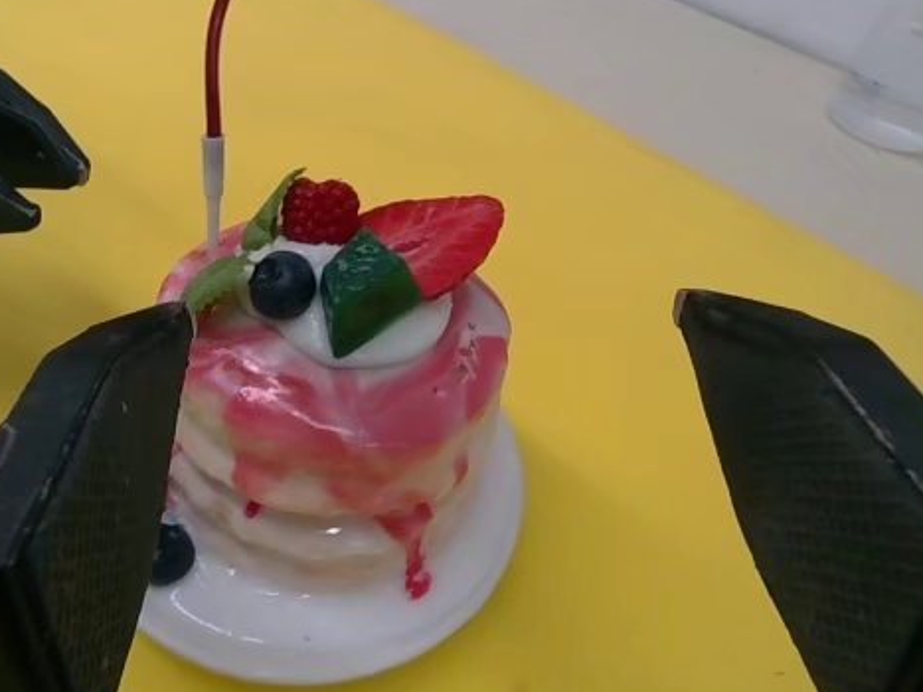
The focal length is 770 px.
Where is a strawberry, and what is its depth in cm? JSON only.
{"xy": [445, 234], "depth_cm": 17.6}
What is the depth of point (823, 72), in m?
0.546
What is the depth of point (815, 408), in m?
0.072
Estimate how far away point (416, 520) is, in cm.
17.7
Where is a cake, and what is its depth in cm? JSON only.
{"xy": [340, 406], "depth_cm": 15.6}
